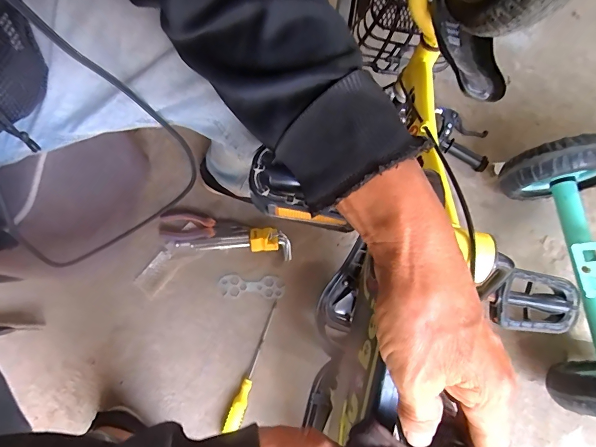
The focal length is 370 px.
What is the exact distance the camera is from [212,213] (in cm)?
73.6

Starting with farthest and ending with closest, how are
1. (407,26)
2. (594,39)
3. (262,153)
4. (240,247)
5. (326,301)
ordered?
(594,39), (240,247), (326,301), (407,26), (262,153)

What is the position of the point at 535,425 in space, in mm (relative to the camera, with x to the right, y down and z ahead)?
(419, 357, 654)

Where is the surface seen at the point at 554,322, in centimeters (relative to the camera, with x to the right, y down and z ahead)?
(26.6, 10.3, 38.4)

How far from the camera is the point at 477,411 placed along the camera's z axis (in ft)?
0.614

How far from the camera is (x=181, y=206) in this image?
2.399ft

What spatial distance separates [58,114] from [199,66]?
0.208 meters

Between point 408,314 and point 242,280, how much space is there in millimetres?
553

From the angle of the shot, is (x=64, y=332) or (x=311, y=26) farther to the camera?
(x=64, y=332)

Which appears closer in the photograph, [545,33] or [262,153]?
[262,153]

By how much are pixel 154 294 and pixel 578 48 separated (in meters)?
1.052

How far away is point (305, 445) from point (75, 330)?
64.1 centimetres

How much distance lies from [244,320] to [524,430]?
533mm

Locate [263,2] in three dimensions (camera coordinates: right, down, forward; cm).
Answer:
(-1.9, -12.2, 20.4)

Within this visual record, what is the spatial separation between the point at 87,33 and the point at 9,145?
0.521ft

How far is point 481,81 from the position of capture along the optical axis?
0.403 meters

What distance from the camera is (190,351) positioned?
669 millimetres

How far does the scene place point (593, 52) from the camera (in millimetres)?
834

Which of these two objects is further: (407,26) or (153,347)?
(153,347)

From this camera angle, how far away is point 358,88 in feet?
0.652

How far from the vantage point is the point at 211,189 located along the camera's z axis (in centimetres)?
75.9

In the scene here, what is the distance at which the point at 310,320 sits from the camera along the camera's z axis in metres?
0.693

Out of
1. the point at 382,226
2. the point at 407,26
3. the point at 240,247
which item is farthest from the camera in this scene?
the point at 240,247
